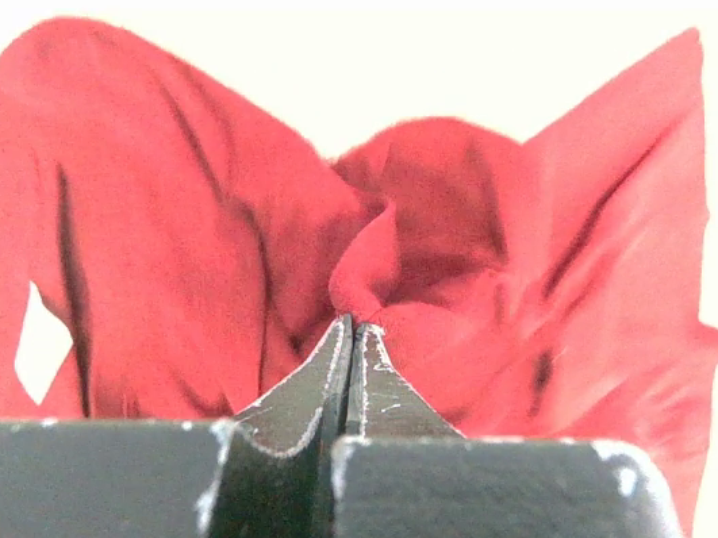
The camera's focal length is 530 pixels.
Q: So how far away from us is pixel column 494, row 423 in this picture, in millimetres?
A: approximately 327 mm
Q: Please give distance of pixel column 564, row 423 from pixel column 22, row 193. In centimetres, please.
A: approximately 33.5 cm
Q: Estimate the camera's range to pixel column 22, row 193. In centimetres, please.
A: approximately 22.8 cm
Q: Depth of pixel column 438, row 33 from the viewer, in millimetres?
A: approximately 264 mm
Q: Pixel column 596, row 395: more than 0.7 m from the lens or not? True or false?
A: false
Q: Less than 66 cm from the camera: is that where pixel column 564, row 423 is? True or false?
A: true
